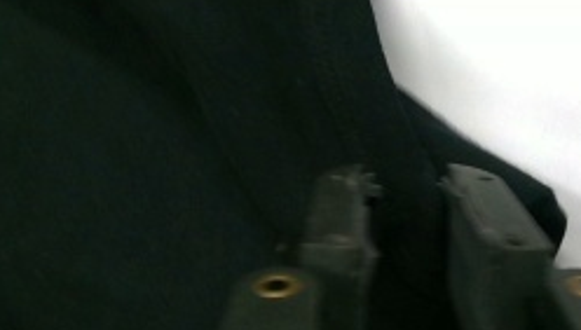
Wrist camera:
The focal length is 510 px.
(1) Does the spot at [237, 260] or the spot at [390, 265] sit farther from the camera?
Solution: the spot at [237, 260]
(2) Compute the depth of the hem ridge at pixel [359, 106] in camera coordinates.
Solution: approximately 14.3 centimetres
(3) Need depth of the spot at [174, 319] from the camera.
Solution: approximately 15.4 centimetres
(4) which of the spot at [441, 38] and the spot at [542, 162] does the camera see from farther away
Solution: the spot at [441, 38]
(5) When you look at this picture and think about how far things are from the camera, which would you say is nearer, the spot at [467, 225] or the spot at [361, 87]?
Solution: the spot at [467, 225]
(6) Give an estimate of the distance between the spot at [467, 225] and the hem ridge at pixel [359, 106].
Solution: approximately 6.5 centimetres
